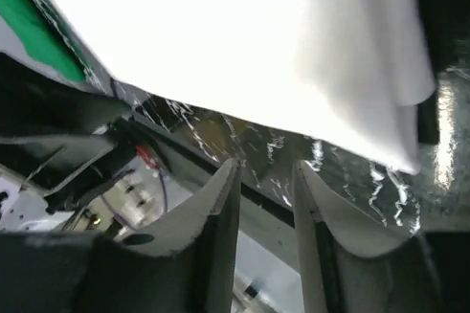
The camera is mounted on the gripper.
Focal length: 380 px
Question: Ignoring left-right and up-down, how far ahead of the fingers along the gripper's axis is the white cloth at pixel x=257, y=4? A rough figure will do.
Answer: 0.04 m

